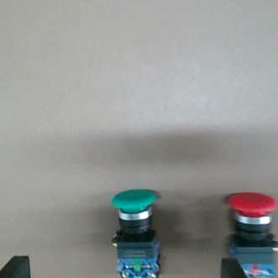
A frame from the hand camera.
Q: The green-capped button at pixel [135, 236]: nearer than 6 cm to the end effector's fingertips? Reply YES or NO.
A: NO.
